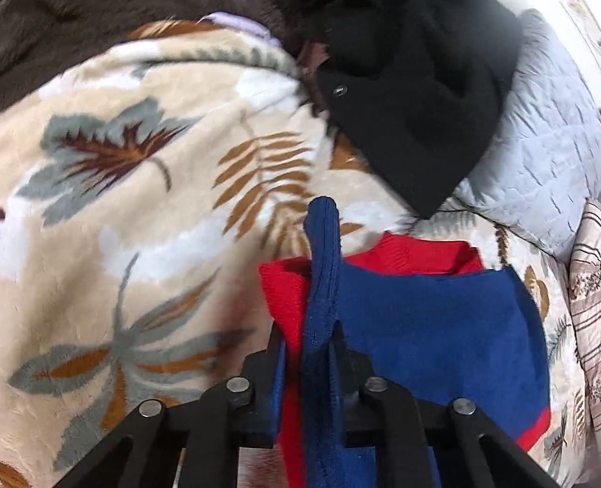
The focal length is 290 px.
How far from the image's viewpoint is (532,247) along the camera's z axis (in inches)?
18.15

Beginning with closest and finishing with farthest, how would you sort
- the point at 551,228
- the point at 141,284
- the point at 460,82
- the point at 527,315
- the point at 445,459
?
the point at 445,459, the point at 141,284, the point at 460,82, the point at 527,315, the point at 551,228

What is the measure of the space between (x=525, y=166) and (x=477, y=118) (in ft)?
0.479

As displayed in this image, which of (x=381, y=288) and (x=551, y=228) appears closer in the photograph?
(x=381, y=288)

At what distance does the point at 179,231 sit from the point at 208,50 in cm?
21.7

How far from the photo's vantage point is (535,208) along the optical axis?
367mm

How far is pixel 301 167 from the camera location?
26.3 cm

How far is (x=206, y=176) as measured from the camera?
22.4 centimetres

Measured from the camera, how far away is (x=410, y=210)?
32.1cm

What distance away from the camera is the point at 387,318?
19.9 cm

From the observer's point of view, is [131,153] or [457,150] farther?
[457,150]

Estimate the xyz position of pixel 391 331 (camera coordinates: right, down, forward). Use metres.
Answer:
(0.065, 0.062, 0.192)

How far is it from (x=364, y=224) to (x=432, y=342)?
13.0cm

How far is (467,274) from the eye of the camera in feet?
0.898

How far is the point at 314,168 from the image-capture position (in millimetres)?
280

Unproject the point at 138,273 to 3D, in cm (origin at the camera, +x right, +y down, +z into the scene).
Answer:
(-10.7, 1.9, 16.8)

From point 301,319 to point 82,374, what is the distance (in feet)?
0.458

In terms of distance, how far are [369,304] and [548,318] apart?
45.6cm

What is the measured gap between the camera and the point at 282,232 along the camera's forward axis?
0.727 feet

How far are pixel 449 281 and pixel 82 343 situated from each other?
1.013ft

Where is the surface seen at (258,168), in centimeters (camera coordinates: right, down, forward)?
(-3.8, -6.7, 24.9)

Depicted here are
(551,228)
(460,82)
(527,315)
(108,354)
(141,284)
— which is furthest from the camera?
(551,228)

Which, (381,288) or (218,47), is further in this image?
(218,47)
